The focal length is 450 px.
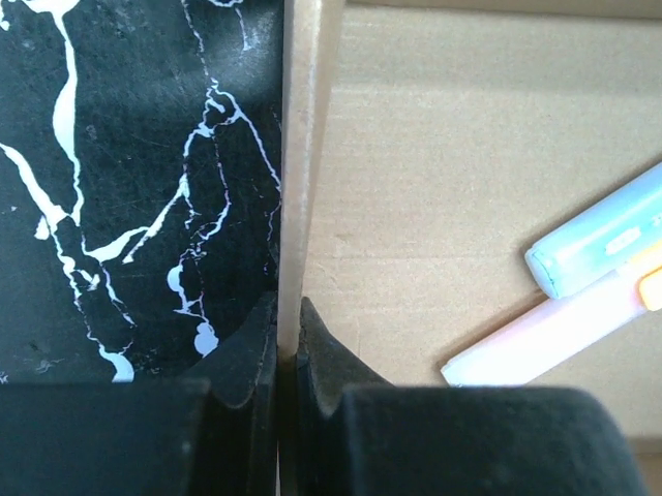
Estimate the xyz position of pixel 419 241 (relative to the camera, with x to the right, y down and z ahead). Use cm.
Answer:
(3.1, -0.2, 16.1)

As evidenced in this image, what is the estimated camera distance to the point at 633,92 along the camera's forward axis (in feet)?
0.510

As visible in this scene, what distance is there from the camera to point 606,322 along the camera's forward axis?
0.568ft

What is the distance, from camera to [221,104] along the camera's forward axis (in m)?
0.136

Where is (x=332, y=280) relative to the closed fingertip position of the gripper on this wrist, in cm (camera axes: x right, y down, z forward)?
(1.5, -0.7, 1.2)

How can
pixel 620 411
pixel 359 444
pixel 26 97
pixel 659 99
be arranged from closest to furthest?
pixel 359 444
pixel 26 97
pixel 659 99
pixel 620 411

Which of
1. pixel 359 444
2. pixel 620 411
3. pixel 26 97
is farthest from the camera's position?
pixel 620 411

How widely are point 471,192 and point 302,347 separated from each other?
0.091m

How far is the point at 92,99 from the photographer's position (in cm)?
12.8

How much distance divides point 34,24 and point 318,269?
0.372ft

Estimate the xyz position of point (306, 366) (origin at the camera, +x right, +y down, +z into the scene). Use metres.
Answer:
(-0.005, 0.023, 0.087)

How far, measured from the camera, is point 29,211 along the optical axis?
0.441ft

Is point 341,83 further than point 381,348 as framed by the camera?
No

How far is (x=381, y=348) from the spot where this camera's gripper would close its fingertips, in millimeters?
46

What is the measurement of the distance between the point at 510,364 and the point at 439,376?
0.027 meters

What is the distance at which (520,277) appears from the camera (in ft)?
0.563

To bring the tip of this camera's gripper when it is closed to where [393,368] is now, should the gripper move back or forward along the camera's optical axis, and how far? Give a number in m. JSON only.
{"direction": "forward", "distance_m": 0.028}

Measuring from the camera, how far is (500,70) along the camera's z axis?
14.5 centimetres

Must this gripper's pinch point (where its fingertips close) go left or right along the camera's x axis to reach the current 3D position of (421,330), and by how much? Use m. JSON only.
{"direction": "right", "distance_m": 0.049}

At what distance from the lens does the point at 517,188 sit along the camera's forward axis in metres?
0.160

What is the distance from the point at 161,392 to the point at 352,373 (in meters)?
0.055

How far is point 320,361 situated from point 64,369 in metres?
0.116

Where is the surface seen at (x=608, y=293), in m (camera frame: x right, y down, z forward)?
(0.101, 0.017, 0.170)

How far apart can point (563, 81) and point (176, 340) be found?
157mm

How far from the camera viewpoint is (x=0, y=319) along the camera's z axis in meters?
0.143

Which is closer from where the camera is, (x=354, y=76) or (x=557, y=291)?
(x=354, y=76)

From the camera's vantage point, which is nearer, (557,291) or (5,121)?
(5,121)
